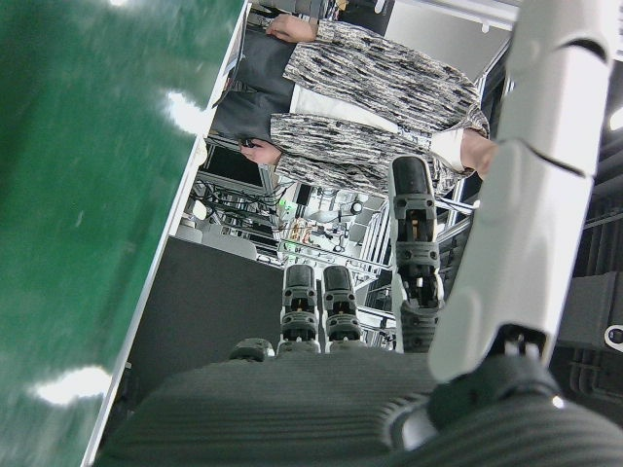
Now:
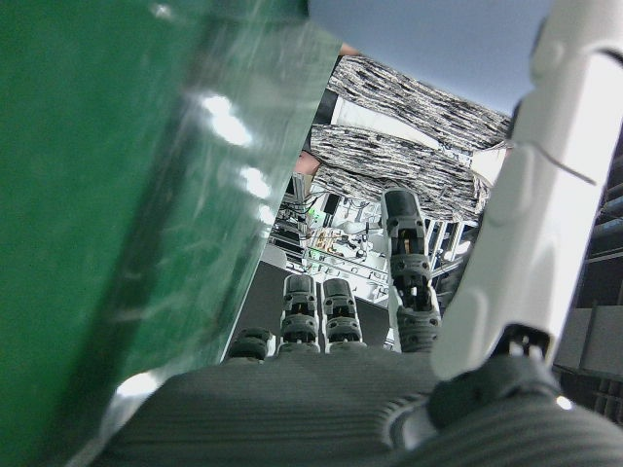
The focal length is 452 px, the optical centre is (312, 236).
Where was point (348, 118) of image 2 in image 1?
[307, 106]
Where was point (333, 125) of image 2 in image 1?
[292, 113]
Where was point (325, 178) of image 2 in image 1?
[288, 167]
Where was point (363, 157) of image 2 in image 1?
[324, 144]
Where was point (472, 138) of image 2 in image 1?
[430, 120]
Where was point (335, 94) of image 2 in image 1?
[292, 82]
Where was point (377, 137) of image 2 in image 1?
[336, 124]
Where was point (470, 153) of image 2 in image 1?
[429, 134]
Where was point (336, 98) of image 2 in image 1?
[293, 86]
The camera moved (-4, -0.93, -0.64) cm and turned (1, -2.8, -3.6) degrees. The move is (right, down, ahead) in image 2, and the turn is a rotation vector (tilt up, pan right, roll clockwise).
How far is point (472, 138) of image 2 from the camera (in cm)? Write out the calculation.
In image 1: (430, 120)
Lens distortion: small
Corrected for the turn = (430, 120) rotated by (-1, 2.8, 3.6) degrees = (460, 135)
Parallax in x = 460 - 472 = -12 px
Pixels from centre = 460 - 312 = 148 px
Depth = (focal length * move right - pixels from centre * move ahead) / parallax = (452 * (-4) - 148 * (-0.64)) / (-12) = (-1808 - (-94.72)) / (-12) = -1713.28 / (-12) = 142.8 cm
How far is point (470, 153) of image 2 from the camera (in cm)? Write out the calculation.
In image 1: (429, 134)
Lens distortion: small
Corrected for the turn = (429, 134) rotated by (-1, 2.8, 3.6) degrees = (458, 149)
Parallax in x = 458 - 470 = -12 px
Pixels from centre = 458 - 312 = 146 px
Depth = (focal length * move right - pixels from centre * move ahead) / parallax = (452 * (-4) - 146 * (-0.64)) / (-12) = (-1808 - (-93.44)) / (-12) = -1714.56 / (-12) = 142.9 cm
